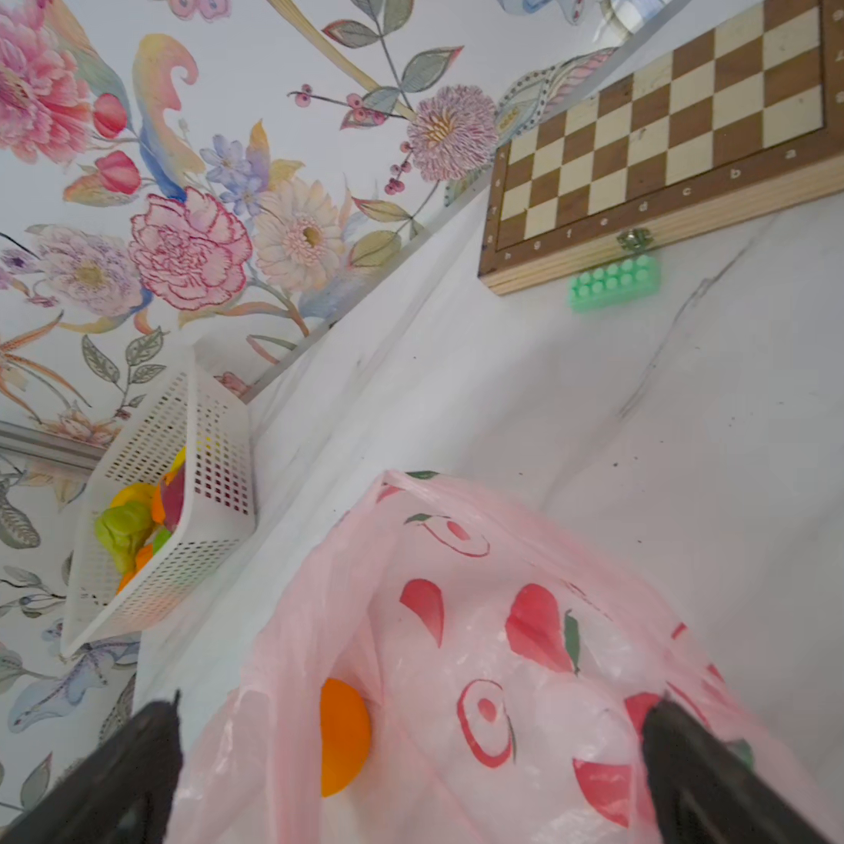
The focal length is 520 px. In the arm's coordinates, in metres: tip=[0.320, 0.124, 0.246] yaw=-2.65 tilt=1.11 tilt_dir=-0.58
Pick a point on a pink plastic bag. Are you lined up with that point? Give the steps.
Pink plastic bag: pixel (508, 652)
Spot straight below the gripper: (752, 721)
Offset right in the picture ≈ -0.131 m
Offset up in the picture ≈ 0.037 m
Picture right, in the arm's axes = (cos(yaw), sin(yaw)) = (cos(-2.65), sin(-2.65)) = (-0.882, -0.472)
Picture up, in the arm's axes = (-sin(yaw), cos(yaw)) = (0.472, -0.882)
Move = offset right × picture right + offset up × picture up = -0.131 × (-0.882, -0.472) + 0.037 × (0.472, -0.882) = (0.133, 0.029) m
Target = tip + move = (0.320, 0.124) + (0.133, 0.029) = (0.453, 0.153) m
Distance to move = √(0.133² + 0.029²) = 0.136 m
Lined up (within 0.02 m)? 0.136 ≥ 0.02, so no
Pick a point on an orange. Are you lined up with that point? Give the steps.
Orange: pixel (344, 709)
Spot straight below the gripper: (752, 721)
Offset right in the picture ≈ -0.266 m
Offset up in the picture ≈ 0.004 m
Picture right, in the arm's axes = (cos(yaw), sin(yaw)) = (cos(-2.65), sin(-2.65)) = (-0.882, -0.472)
Picture up, in the arm's axes = (-sin(yaw), cos(yaw)) = (0.472, -0.882)
Move = offset right × picture right + offset up × picture up = -0.266 × (-0.882, -0.472) + 0.004 × (0.472, -0.882) = (0.237, 0.122) m
Target = tip + move = (0.320, 0.124) + (0.237, 0.122) = (0.557, 0.246) m
Distance to move = √(0.237² + 0.122²) = 0.267 m
Lined up (within 0.02 m)? 0.267 ≥ 0.02, so no
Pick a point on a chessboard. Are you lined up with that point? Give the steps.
Chessboard: pixel (728, 132)
Spot straight below the gripper: (752, 721)
Offset right in the picture ≈ 0.070 m, after correcting for the viewing angle (in raw pixels, the point is left of the landing spot)
Offset up in the picture ≈ 0.292 m
Picture right, in the arm's axes = (cos(yaw), sin(yaw)) = (cos(-2.65), sin(-2.65)) = (-0.882, -0.472)
Picture up, in the arm's axes = (-sin(yaw), cos(yaw)) = (0.472, -0.882)
Move = offset right × picture right + offset up × picture up = 0.070 × (-0.882, -0.472) + 0.292 × (0.472, -0.882) = (0.076, -0.291) m
Target = tip + move = (0.320, 0.124) + (0.076, -0.291) = (0.396, -0.167) m
Distance to move = √(0.076² + (-0.291)²) = 0.301 m
Lined up (within 0.02 m)? 0.301 ≥ 0.02, so no
